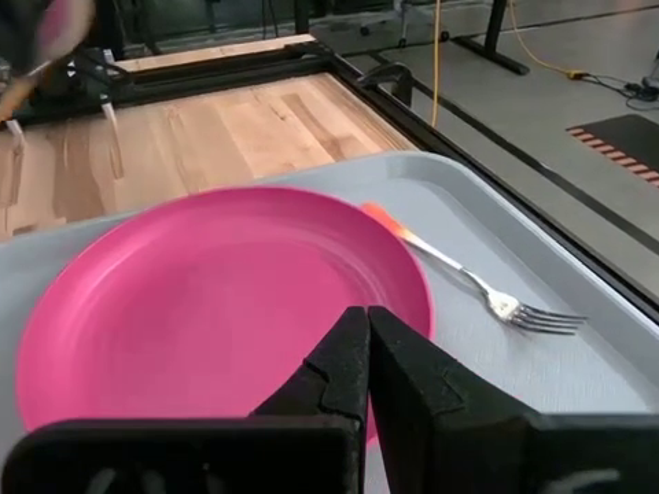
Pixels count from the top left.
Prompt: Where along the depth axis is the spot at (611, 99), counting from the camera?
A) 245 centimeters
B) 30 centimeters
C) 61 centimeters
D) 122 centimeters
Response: A)

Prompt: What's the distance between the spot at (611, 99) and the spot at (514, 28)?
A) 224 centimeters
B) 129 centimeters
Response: B)

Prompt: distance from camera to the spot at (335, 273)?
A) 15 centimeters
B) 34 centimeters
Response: B)

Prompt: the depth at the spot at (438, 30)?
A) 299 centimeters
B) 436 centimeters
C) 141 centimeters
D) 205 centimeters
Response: A)

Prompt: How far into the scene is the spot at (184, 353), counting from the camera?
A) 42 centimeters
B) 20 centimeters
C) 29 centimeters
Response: C)

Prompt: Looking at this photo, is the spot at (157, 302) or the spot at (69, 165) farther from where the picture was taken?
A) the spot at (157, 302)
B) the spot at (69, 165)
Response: B)

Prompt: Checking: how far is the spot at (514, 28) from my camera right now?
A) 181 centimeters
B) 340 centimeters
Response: B)

